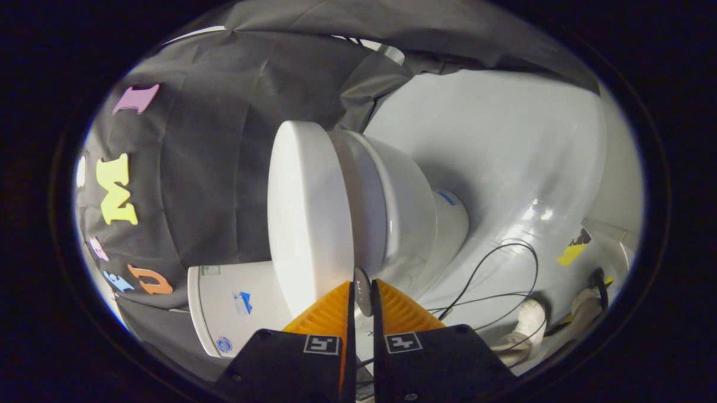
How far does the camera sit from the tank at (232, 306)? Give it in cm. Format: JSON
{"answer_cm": 34.8}
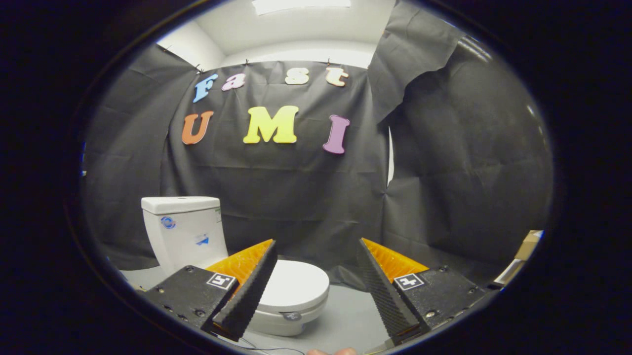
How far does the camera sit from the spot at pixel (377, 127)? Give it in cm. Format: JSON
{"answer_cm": 98.7}
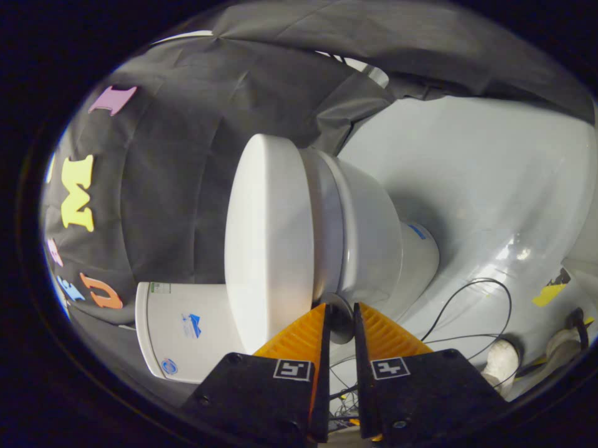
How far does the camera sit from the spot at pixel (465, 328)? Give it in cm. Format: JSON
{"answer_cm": 27.2}
